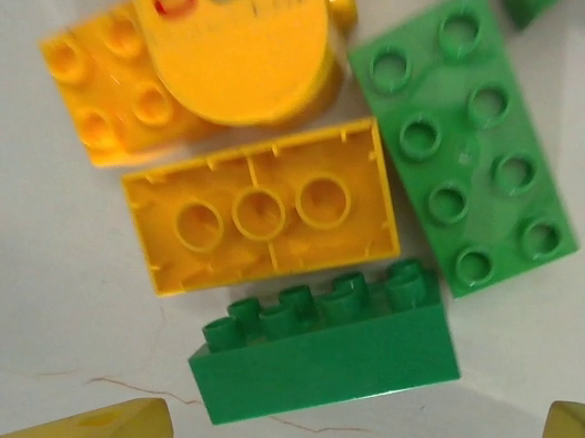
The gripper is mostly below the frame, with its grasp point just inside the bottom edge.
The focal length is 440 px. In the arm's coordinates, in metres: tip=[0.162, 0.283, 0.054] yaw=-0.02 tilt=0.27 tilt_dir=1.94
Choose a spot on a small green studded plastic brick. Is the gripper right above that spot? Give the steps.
Small green studded plastic brick: at (437, 80)
Going straight down, the gripper lands at: (363, 400)
Gap right in the picture ≈ 0.016 m
Gap up in the picture ≈ 0.072 m
Picture right, in the arm's axes = (cos(yaw), sin(yaw)) = (cos(-0.02), sin(-0.02)) = (1.000, -0.020)
Picture up, in the arm's axes = (-sin(yaw), cos(yaw)) = (0.020, 1.000)
Move = gap right * picture right + gap up * picture up = 0.016 * (1.000, -0.020) + 0.072 * (0.020, 1.000) = (0.017, 0.072) m
New position = tip + move = (0.162, 0.283) + (0.017, 0.072) = (0.179, 0.355) m
Distance to move = sqrt(0.017^2 + 0.072^2) = 0.074 m
Lined up (within 0.02 m)? 0.074 >= 0.02, so no
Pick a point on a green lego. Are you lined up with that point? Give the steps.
Green lego: at (361, 340)
Going straight down, the gripper lands at: (363, 400)
Gap right in the picture ≈ 0.000 m
Gap up in the picture ≈ 0.015 m
Picture right, in the arm's axes = (cos(yaw), sin(yaw)) = (cos(-0.02), sin(-0.02)) = (1.000, -0.020)
Picture up, in the arm's axes = (-sin(yaw), cos(yaw)) = (0.020, 1.000)
Move = gap right * picture right + gap up * picture up = 0.000 * (1.000, -0.020) + 0.015 * (0.020, 1.000) = (0.000, 0.015) m
New position = tip + move = (0.162, 0.283) + (0.000, 0.015) = (0.162, 0.298) m
Distance to move = sqrt(0.000^2 + 0.015^2) = 0.015 m
Lined up (within 0.02 m)? 0.015 < 0.02, so yes
